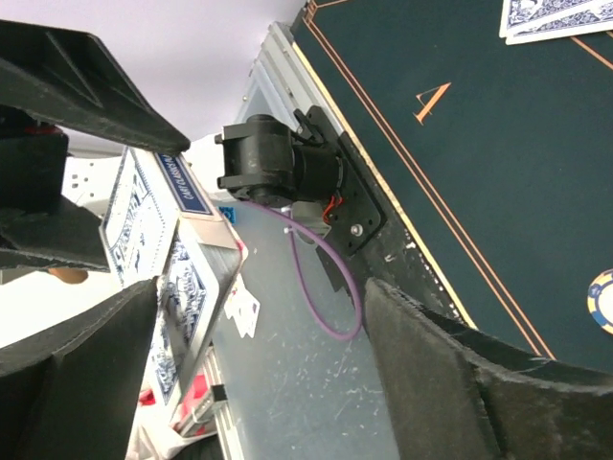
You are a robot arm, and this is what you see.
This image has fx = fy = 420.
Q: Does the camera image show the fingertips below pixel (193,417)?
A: no
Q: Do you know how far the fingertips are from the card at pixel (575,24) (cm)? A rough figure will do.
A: 31
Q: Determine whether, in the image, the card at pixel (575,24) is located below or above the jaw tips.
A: above
